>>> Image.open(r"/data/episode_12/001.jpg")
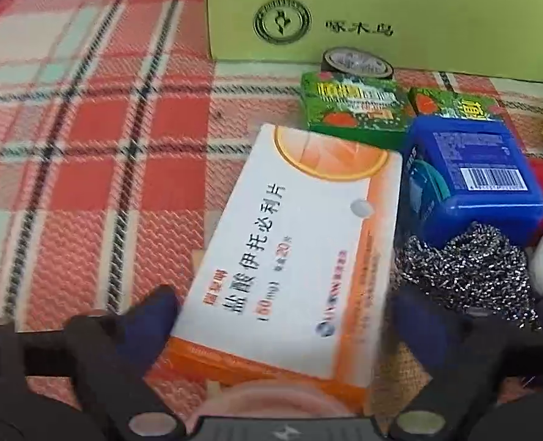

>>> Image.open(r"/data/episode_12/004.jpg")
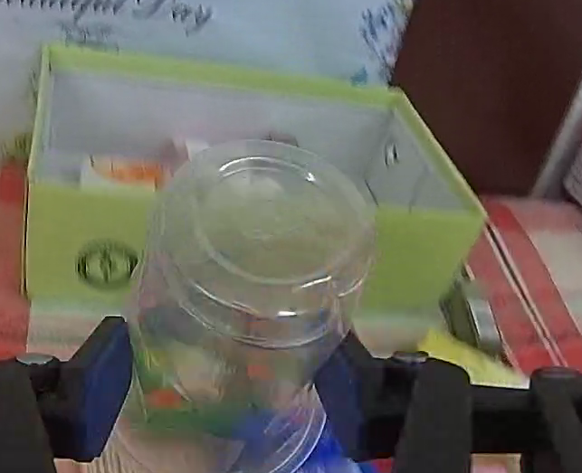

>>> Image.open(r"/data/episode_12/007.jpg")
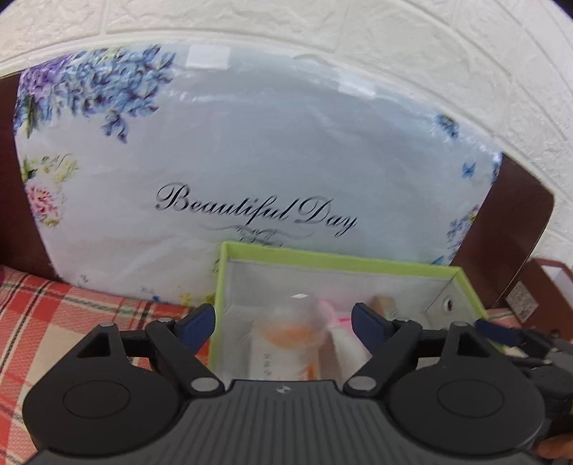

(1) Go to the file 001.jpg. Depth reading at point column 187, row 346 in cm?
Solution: 13.7 cm.
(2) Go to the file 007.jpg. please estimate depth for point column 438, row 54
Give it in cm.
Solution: 16.0 cm.
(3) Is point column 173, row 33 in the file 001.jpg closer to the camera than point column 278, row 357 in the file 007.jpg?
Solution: No.
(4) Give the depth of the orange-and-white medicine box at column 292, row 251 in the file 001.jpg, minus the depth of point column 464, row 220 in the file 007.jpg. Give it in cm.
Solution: -8.3 cm.
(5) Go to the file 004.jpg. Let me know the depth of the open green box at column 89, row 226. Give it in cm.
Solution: 34.1 cm.
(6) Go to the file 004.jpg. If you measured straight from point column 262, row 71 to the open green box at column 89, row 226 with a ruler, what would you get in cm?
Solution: 20.0 cm.
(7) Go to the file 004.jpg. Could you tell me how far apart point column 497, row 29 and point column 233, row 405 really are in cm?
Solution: 47.5 cm.
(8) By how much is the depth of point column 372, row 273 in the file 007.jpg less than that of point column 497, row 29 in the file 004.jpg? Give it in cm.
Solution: 26.2 cm.
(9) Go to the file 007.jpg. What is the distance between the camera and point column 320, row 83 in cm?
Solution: 16.0 cm.
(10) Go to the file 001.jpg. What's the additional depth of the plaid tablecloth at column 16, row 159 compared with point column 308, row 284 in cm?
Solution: 7.5 cm.
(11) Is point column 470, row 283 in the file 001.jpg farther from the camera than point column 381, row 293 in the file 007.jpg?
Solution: No.
